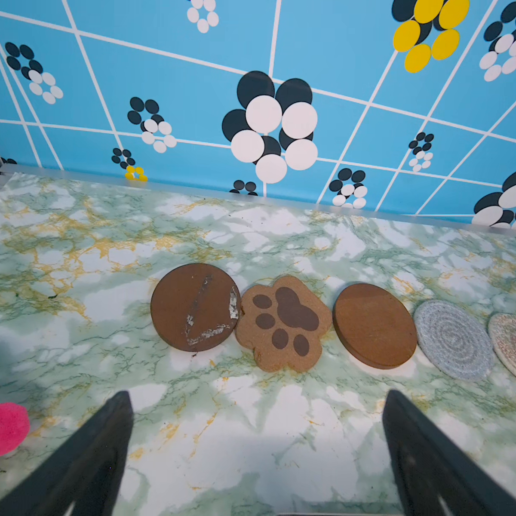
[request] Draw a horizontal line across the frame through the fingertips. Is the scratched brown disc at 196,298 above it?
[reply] Yes.
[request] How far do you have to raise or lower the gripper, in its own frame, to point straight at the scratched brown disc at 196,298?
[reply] The gripper should go 5.5 in down.
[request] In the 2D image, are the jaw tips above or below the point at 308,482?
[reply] In the 2D image, the jaw tips are above the point at 308,482.
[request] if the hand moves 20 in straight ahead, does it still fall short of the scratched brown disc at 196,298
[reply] no
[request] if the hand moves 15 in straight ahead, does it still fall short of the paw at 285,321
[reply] no
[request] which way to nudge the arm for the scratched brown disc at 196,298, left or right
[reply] Going by the photo, left.
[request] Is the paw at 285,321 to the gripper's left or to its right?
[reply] Going by the photo, right.
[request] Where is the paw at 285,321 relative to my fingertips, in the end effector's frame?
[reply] It's 1.7 in right, 6.5 in down and 8.9 in forward.
